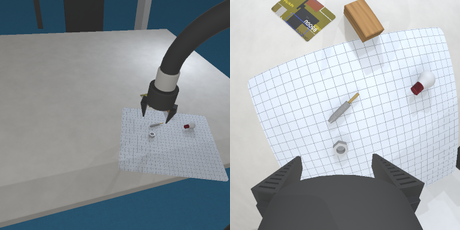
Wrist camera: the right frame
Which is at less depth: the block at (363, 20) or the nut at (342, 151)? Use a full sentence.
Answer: Looking at the block at (363, 20) and the nut at (342, 151), what sits nearer the lens is the block.
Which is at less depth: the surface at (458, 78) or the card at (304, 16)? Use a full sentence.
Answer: Looking at the surface at (458, 78) and the card at (304, 16), what sits nearer the lens is the card at (304, 16).
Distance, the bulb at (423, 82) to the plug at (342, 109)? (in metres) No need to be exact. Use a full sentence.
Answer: The real-world distance between the bulb at (423, 82) and the plug at (342, 109) is approximately 0.12 m.
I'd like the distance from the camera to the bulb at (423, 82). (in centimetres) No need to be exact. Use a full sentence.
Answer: The distance from the camera to the bulb at (423, 82) is 17 cm.
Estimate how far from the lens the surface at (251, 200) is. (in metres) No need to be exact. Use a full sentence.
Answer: The estimated depth of the surface at (251, 200) from the camera is 0.23 m.
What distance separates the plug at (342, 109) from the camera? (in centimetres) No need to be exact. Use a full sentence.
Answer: The estimated depth of the plug at (342, 109) from the camera is 19 cm.
